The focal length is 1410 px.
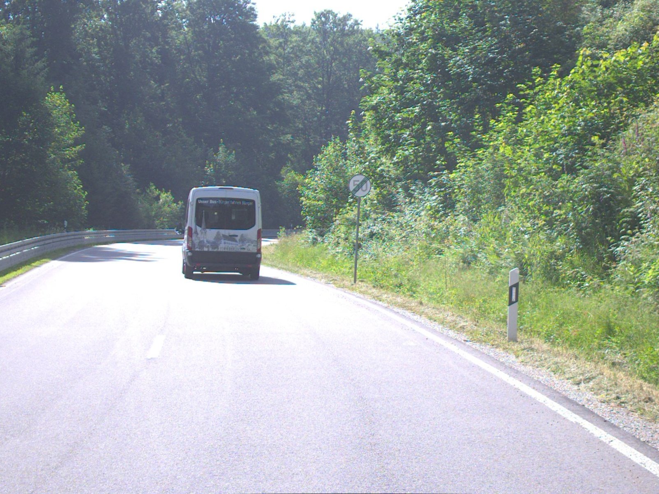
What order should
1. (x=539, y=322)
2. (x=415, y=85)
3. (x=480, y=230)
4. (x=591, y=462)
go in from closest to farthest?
(x=591, y=462) < (x=539, y=322) < (x=480, y=230) < (x=415, y=85)

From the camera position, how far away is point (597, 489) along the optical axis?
817 cm

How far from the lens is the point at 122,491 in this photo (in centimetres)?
806

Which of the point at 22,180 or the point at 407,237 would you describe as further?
the point at 22,180

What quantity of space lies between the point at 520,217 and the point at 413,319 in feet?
36.4

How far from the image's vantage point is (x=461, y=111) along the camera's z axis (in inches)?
1809

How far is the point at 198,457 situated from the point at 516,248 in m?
18.6

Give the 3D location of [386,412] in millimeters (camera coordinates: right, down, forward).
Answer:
(462, 1327, 11388)

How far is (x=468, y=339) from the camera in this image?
18.7 m

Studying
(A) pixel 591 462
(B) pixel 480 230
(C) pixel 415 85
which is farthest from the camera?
(C) pixel 415 85

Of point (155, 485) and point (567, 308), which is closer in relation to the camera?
point (155, 485)

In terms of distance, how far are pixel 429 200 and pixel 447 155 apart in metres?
2.40

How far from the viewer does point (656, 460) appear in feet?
30.2

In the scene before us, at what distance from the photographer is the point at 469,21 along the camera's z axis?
161ft

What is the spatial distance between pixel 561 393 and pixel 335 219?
54.1m

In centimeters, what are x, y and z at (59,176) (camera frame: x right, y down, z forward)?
(-1480, -383, 7754)

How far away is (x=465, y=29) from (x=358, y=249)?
28.8ft

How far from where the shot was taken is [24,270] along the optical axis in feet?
126

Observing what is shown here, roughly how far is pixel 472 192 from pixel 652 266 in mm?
20157

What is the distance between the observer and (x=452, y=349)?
17.2 metres

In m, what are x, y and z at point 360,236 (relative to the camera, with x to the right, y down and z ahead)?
(1.26, -0.41, 57.26)

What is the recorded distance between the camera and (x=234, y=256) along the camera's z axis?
36.0 meters

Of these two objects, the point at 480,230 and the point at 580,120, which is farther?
the point at 480,230
